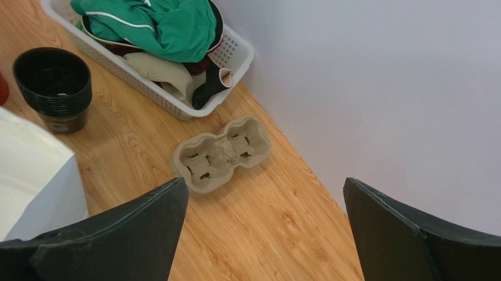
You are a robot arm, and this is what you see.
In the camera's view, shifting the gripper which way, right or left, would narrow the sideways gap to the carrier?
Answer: Left.
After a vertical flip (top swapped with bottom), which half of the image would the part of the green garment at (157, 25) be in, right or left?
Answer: Left.
